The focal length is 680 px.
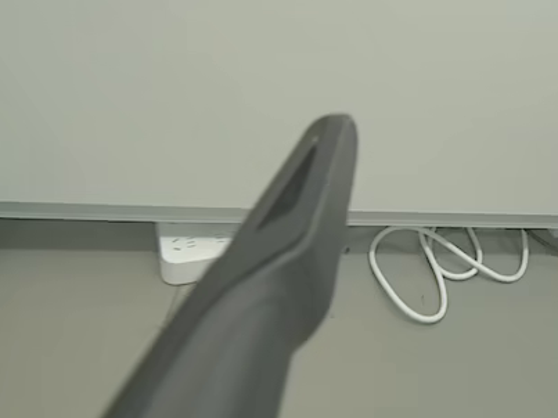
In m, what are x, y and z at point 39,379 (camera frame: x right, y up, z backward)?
(-0.206, -0.149, -0.744)

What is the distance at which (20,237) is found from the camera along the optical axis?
2.941ft

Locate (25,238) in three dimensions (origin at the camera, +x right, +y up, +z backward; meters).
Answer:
(-0.271, -0.026, -0.896)

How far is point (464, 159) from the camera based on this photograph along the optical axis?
73.4 cm

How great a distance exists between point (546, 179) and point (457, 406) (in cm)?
26.0

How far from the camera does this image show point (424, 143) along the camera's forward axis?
725 mm

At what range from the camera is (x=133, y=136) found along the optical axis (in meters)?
0.752

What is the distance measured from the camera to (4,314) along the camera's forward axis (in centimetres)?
80.9

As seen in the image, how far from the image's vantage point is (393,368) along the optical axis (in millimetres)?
723

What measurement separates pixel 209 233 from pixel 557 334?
407mm

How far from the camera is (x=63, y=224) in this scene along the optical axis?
0.915 meters

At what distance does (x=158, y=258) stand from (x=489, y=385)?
397mm

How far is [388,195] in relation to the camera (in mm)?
772

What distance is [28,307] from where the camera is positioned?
0.813m

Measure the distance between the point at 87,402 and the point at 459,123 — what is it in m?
0.425

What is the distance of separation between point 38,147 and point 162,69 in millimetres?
155

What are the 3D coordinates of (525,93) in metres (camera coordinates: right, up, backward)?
(0.248, 0.116, -0.673)
